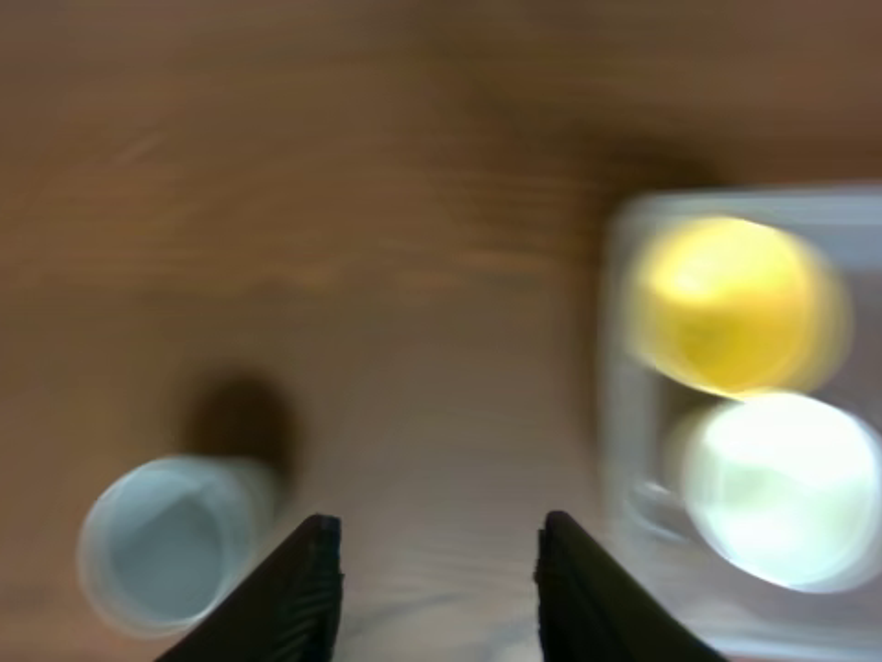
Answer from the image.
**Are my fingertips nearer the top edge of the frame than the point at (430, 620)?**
yes

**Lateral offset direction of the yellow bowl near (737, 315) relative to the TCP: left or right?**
right

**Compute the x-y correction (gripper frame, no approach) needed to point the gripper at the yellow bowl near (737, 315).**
right by 14.9cm / down by 4.5cm

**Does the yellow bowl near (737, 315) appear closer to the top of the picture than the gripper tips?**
yes

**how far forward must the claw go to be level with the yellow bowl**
18.8cm

